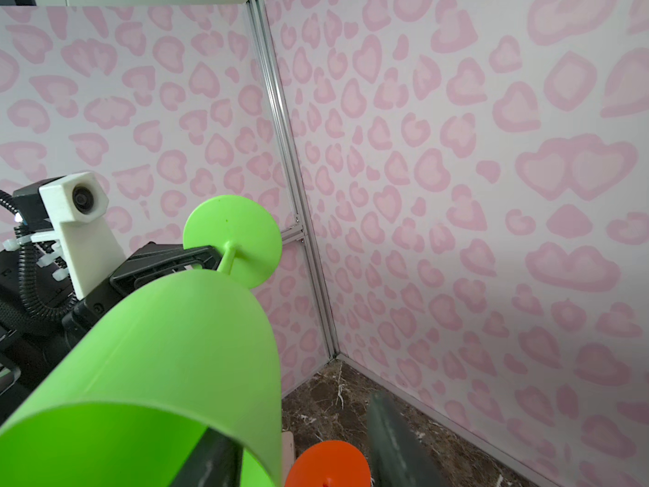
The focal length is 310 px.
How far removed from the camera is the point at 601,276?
1.408 feet

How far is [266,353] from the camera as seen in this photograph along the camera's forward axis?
105 millimetres

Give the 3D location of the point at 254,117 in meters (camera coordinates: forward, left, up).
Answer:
(0.789, 0.187, 0.310)

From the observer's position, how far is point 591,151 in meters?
0.396

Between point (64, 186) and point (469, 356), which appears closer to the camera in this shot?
point (64, 186)

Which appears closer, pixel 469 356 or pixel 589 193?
pixel 589 193

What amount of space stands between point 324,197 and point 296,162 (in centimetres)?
12.5

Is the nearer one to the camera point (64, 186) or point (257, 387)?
point (257, 387)

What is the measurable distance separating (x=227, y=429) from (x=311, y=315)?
0.917 metres

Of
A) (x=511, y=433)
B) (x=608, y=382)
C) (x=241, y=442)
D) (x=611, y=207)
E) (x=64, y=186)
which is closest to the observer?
(x=241, y=442)

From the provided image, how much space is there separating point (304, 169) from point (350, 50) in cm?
30.6

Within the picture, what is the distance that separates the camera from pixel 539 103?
0.419 m

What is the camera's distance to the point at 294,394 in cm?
85.9

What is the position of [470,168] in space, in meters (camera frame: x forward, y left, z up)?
(0.511, -0.233, 0.114)

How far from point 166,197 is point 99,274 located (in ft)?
1.671

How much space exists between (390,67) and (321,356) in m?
0.794

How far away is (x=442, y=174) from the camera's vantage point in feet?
1.811

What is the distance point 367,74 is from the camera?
0.599 metres

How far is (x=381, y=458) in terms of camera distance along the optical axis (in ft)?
0.286

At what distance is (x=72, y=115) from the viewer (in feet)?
1.863

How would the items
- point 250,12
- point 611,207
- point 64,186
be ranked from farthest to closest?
point 250,12 → point 611,207 → point 64,186

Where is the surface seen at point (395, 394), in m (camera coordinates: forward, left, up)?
(0.797, -0.173, -0.352)

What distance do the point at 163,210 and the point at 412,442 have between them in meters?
0.731
